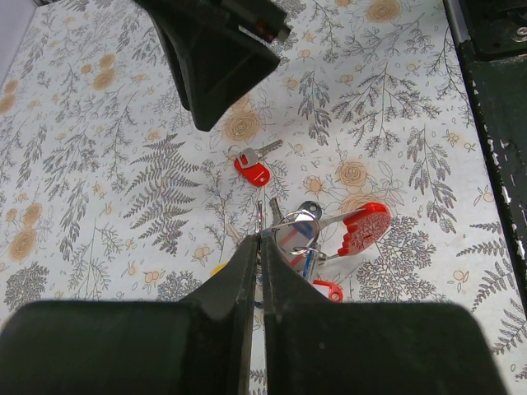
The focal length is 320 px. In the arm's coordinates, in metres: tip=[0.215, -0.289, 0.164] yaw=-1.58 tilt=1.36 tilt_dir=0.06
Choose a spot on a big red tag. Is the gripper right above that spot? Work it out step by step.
Big red tag: pixel (362, 227)
Spot straight below the gripper: (310, 298)
Offset right in the picture ≈ 0.049 m
Offset up in the picture ≈ 0.018 m
Picture right, in the arm's axes = (cos(yaw), sin(yaw)) = (cos(-1.58), sin(-1.58)) = (-0.009, -1.000)
Picture up, in the arm's axes = (-sin(yaw), cos(yaw)) = (1.000, -0.009)
Move = offset right × picture right + offset up × picture up = 0.049 × (-0.009, -1.000) + 0.018 × (1.000, -0.009) = (0.018, -0.049) m
New position = tip + move = (0.215, -0.289) + (0.018, -0.049) = (0.233, -0.338) m
Distance to move = √(0.018² + (-0.049)²) = 0.052 m
Lined up (within 0.02 m)? 0.052 ≥ 0.02, so no
